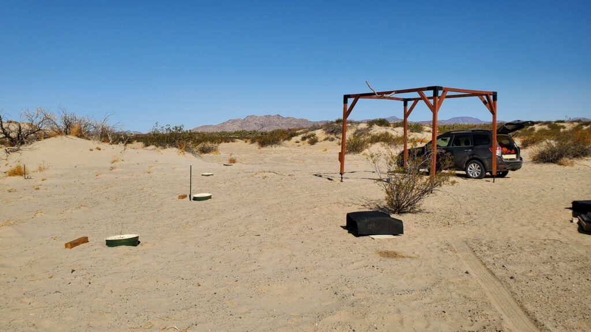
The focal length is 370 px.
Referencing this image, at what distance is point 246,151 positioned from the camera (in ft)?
93.5

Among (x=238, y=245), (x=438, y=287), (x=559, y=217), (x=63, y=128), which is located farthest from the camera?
(x=63, y=128)

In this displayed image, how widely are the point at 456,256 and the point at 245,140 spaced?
3277cm

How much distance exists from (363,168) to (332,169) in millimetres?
1482

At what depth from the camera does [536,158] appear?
18.1 meters

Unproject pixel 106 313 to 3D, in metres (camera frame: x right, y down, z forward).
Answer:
(-1.91, 1.49, 3.72)

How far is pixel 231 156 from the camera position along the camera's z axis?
23.7 m

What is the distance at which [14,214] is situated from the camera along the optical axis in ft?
27.0

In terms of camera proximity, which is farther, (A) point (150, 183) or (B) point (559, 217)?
(A) point (150, 183)

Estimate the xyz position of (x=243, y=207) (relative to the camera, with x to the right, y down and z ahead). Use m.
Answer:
(-1.26, 0.99, 8.86)

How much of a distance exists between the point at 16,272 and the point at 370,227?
5176mm

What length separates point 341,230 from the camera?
684 cm

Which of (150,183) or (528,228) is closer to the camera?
(528,228)

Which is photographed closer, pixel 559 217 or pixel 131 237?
pixel 131 237

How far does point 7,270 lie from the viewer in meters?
4.78

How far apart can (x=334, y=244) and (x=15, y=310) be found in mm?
4184

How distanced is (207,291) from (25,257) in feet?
10.0

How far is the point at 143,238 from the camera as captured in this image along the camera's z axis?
6492 mm

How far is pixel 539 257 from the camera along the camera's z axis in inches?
211

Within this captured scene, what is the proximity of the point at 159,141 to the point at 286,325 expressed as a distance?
2393 centimetres

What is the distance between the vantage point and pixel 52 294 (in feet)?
13.5

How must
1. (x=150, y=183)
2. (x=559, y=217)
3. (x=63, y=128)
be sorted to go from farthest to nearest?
(x=63, y=128)
(x=150, y=183)
(x=559, y=217)

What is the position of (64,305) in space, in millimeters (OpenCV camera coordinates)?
(-2416, 1457, 3854)
